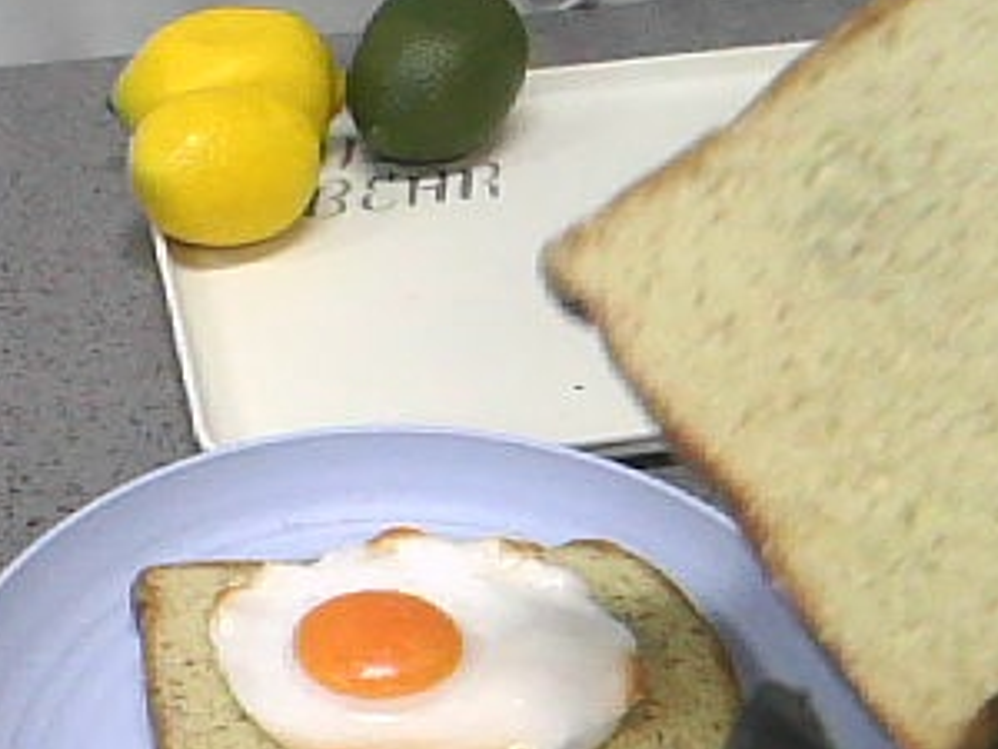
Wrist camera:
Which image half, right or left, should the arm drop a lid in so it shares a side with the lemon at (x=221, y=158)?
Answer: left
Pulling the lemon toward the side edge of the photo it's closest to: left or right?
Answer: left
